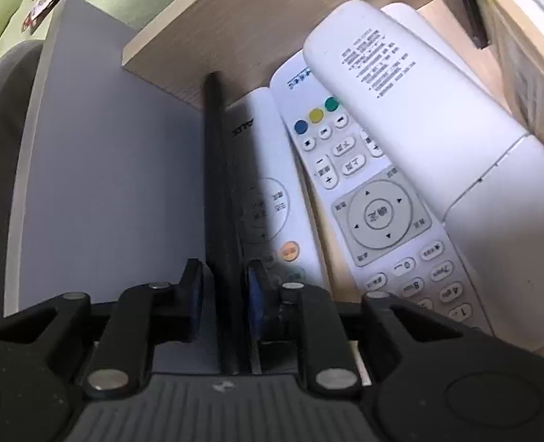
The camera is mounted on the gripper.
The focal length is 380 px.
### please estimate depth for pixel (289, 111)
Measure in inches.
7 inches.

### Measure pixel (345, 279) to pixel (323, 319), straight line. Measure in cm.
8 centimetres.

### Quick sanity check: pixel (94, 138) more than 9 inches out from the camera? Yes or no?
No.

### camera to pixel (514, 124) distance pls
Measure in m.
0.11 metres.

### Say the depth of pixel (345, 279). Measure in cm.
16 centimetres.

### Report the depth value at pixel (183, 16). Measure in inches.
6 inches.

